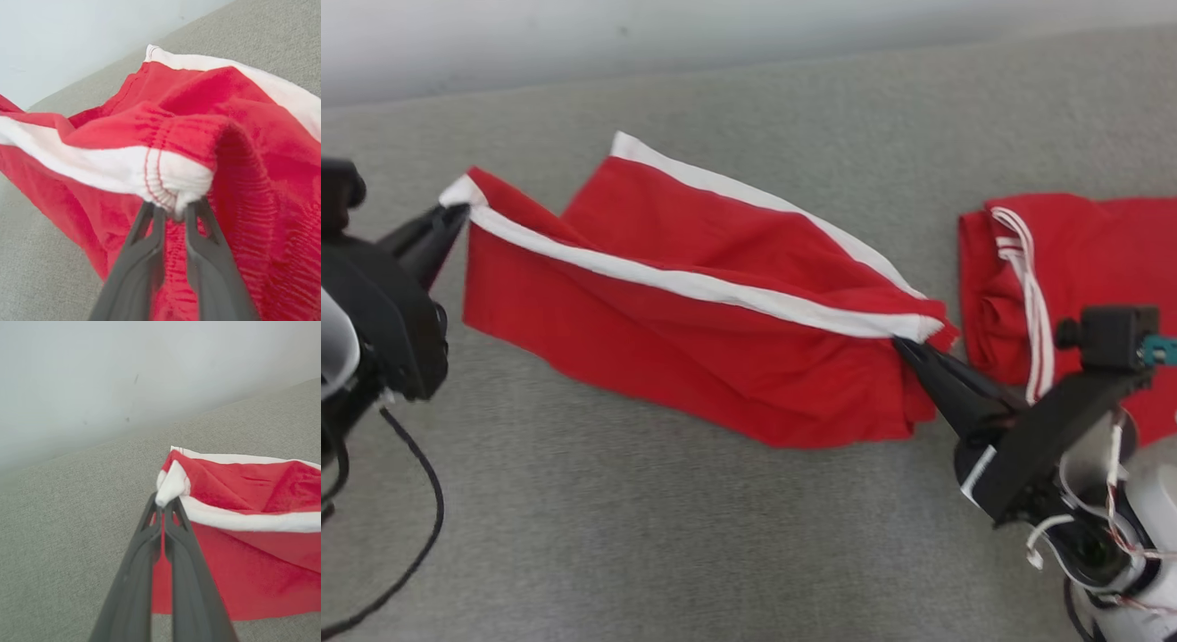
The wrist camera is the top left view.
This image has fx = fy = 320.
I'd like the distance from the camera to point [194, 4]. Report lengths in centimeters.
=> 50 cm.
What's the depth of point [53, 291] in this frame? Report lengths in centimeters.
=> 27 cm.
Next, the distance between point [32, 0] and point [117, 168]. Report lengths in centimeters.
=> 59 cm.
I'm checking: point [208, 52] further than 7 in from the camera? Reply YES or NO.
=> YES.
